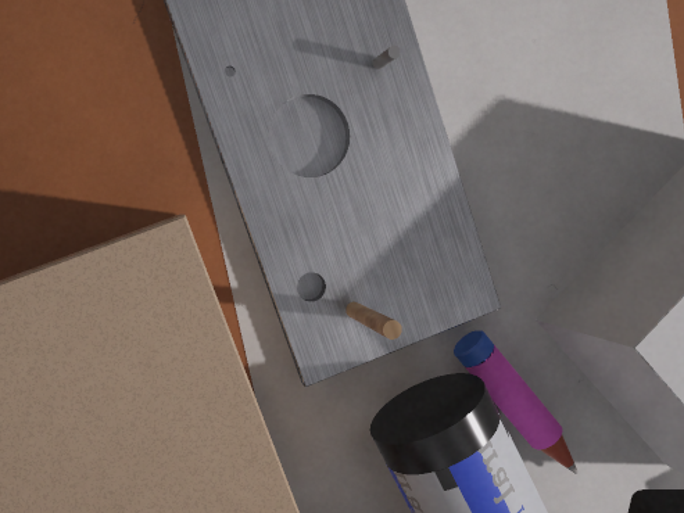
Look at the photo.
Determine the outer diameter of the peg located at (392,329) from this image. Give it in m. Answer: 0.007 m
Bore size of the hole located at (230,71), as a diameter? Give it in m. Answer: 0.005 m
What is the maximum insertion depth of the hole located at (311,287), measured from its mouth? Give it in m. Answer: 0.007 m
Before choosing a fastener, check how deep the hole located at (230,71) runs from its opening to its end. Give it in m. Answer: 0.003 m
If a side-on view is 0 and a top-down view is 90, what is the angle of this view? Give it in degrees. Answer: 75°
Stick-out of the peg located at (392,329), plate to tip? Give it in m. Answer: 0.052 m
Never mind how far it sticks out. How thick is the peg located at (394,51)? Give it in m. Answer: 0.005 m
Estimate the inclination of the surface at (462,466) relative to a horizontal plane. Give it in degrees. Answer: 7°
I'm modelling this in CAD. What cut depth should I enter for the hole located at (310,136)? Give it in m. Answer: 0.007 m
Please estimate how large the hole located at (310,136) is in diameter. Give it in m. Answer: 0.036 m
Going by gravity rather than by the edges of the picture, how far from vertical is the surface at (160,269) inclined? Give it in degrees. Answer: 90°
